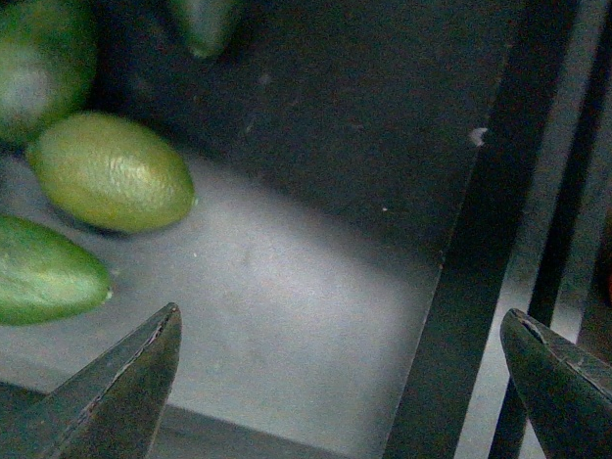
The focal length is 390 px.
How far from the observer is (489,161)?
0.309 metres

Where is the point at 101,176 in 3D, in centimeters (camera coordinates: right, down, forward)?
(-10.4, -2.7, 19.8)

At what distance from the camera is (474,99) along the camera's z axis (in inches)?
13.22

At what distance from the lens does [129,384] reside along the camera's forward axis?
7.5 centimetres

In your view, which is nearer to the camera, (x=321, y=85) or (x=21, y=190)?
(x=21, y=190)

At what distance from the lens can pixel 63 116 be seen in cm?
21.8

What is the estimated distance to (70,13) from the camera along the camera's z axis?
0.726 ft

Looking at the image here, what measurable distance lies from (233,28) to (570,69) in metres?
0.238

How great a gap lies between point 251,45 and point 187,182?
0.117m

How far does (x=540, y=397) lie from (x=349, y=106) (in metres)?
0.250

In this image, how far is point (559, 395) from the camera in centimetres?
7.8

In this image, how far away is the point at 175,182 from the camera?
216 mm

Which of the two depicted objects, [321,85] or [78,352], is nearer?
[78,352]

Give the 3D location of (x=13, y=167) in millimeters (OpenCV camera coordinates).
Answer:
(-168, -35, 223)

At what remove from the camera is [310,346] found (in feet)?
0.879

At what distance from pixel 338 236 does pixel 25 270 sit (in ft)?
0.606

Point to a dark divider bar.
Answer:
(465, 267)
